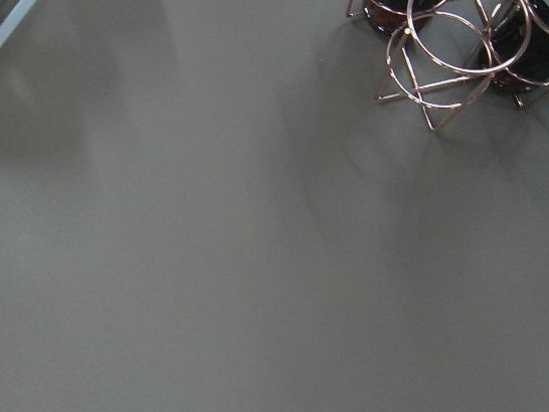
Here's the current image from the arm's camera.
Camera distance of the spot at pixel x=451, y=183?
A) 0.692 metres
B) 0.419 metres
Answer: B)
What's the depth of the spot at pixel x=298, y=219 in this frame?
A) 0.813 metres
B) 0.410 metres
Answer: B)
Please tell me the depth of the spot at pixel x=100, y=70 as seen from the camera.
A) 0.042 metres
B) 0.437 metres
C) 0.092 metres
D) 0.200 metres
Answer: B)
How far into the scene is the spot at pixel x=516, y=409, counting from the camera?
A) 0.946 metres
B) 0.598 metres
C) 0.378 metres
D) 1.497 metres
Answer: C)
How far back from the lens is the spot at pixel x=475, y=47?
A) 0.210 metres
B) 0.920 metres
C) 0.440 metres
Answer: C)
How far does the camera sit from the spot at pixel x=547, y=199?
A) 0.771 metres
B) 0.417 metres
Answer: B)
